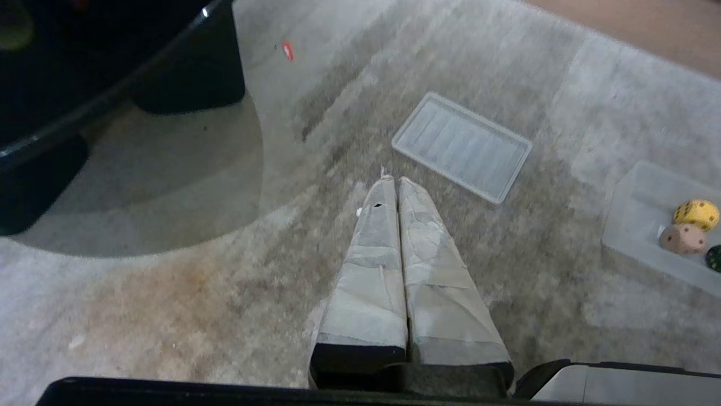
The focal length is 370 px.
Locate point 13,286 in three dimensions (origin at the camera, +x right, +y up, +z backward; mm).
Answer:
(-656, -142, -682)

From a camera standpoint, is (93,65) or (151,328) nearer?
(93,65)

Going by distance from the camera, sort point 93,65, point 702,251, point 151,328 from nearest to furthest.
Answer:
point 93,65
point 151,328
point 702,251

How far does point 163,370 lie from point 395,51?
864mm

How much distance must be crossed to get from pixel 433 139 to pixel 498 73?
10.65 inches

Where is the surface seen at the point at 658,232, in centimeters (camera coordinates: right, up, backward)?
(60.5, -4.5, -73.1)

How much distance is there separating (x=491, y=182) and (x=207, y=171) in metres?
0.611

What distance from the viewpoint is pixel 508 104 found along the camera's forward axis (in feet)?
2.827

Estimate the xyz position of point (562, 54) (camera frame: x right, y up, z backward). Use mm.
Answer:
(522, 404, -932)

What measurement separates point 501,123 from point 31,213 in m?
1.007

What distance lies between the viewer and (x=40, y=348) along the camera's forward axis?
2.091ft

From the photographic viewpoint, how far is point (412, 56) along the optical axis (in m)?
0.923

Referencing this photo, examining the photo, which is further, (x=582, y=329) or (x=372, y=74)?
(x=372, y=74)

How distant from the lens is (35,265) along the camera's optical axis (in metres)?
0.698

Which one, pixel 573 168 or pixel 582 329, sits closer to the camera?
pixel 582 329

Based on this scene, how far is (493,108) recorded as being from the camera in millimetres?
857

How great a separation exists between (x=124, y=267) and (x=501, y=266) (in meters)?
0.729

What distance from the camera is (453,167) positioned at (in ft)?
2.578

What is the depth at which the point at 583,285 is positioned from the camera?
2.258ft

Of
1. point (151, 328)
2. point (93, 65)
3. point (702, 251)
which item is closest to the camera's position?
point (93, 65)

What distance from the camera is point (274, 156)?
799 millimetres

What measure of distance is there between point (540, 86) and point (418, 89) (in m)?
0.301

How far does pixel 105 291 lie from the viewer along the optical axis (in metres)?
0.678
